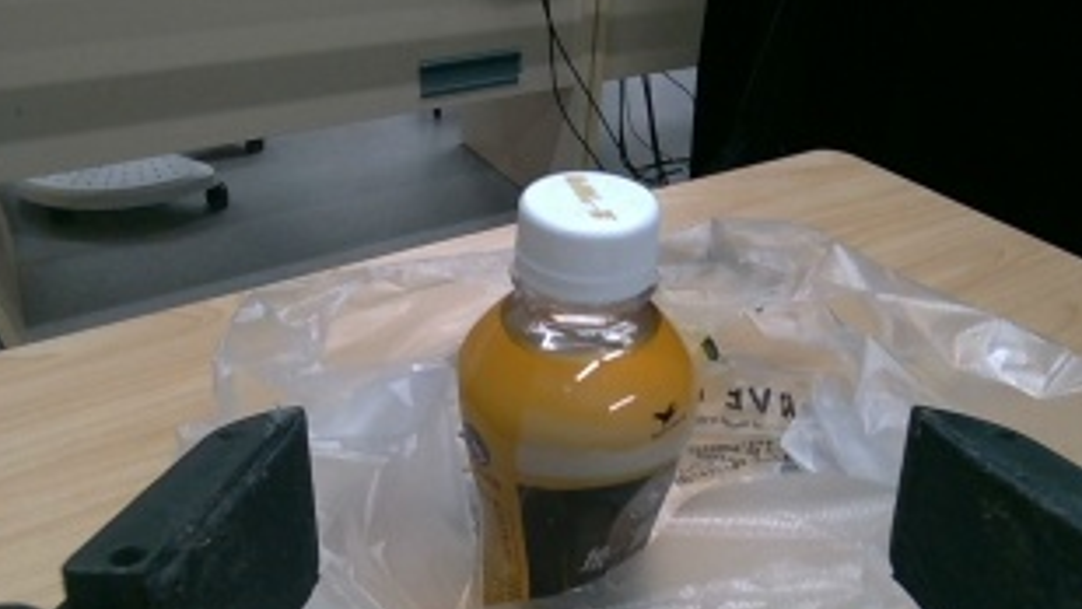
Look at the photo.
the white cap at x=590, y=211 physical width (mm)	27
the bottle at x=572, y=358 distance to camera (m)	0.163
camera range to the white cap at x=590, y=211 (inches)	6.0
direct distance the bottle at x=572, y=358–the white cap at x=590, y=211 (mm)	31
